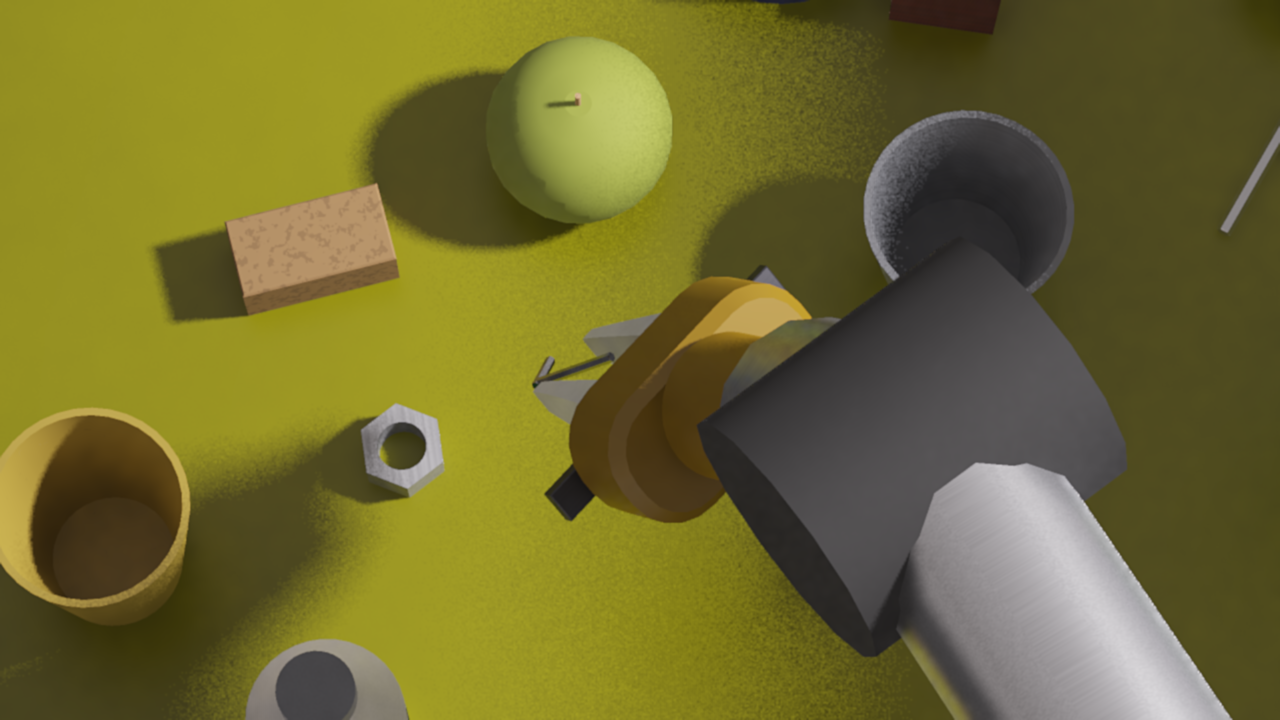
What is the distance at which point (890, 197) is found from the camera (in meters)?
1.860

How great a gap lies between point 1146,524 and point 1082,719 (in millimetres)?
417

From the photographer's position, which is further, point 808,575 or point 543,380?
point 543,380

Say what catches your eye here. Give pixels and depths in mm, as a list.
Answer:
- hex key (571, 370): 1771 mm
- cup (94, 514): 1864 mm

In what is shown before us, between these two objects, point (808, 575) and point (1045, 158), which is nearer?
point (808, 575)

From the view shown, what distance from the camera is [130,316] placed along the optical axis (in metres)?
1.890

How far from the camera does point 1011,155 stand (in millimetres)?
1851

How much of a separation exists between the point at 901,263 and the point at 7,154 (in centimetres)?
38.6

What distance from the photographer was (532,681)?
185.0cm

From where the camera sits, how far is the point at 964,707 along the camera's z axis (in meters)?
1.491

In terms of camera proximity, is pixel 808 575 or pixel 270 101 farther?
pixel 270 101

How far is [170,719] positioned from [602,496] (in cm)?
26.6

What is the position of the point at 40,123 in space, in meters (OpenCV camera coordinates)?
(-0.258, -0.102, 1.912)

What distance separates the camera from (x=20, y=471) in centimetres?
179.2

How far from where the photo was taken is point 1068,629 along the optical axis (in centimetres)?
147.2

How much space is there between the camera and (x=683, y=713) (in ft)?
6.060

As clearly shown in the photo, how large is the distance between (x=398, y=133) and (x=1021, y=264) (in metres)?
0.273

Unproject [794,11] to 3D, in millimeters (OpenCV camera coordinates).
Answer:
(67, -151, 1926)
